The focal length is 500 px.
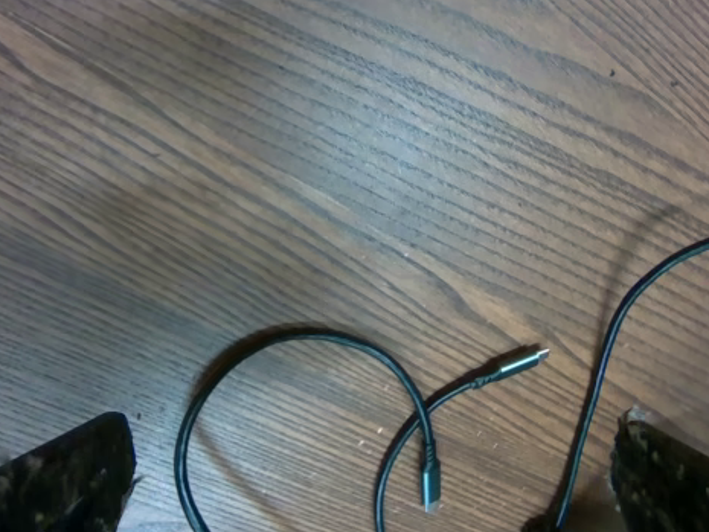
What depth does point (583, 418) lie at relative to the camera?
26.3 centimetres

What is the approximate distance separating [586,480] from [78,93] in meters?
0.311

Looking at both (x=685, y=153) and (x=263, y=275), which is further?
(x=685, y=153)

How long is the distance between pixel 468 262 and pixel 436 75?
84mm

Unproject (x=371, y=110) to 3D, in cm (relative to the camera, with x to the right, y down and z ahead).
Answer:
(0.7, -6.5, 20.6)

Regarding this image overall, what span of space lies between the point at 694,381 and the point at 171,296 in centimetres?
28.3

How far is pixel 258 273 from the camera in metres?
0.213

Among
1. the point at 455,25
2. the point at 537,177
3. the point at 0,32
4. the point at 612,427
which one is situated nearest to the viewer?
the point at 0,32

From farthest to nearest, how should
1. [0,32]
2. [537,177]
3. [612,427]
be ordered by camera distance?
[612,427] > [537,177] > [0,32]

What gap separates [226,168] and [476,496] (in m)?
0.209

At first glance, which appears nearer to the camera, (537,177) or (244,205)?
(244,205)

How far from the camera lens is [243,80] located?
19.5 cm

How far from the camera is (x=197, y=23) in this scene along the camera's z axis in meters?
0.188

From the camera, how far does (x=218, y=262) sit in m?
0.209

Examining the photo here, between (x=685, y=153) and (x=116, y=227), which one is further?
(x=685, y=153)

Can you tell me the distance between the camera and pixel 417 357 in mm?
236

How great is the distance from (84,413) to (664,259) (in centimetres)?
28.6

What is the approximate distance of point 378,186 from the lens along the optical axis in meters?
0.214

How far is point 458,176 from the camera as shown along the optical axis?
0.219 m

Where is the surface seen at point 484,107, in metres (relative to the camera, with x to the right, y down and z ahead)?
(0.057, -0.070, 0.214)

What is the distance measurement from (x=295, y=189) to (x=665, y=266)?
0.194m

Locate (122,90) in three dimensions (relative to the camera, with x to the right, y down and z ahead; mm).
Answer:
(-86, -66, 189)

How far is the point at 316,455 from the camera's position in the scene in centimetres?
23.8
